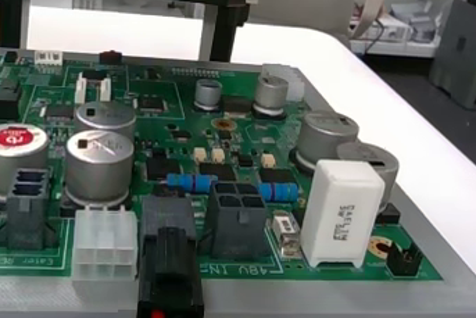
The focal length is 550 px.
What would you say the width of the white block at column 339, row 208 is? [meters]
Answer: 0.016 m
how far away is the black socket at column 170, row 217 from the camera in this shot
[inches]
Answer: 5.1 in
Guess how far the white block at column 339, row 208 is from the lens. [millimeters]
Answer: 129 mm
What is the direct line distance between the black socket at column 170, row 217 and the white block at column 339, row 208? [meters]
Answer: 0.040 m
